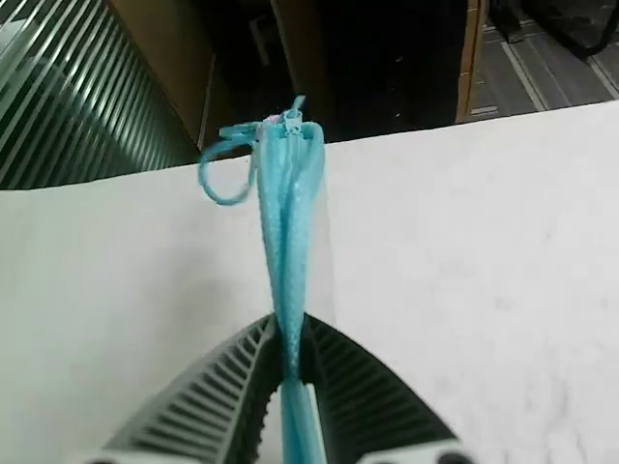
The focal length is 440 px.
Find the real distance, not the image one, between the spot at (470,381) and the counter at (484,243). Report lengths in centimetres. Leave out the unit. 10.9
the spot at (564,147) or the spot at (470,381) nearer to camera spot at (470,381)
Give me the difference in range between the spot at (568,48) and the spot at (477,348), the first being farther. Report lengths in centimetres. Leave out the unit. 125.0
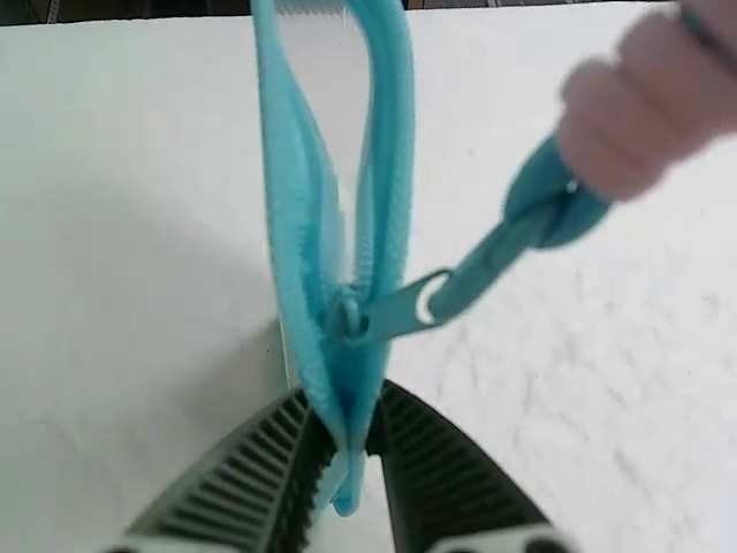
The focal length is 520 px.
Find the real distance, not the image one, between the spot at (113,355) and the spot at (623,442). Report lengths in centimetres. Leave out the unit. 27.7
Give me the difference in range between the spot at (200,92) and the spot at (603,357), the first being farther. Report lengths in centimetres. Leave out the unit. 6.7
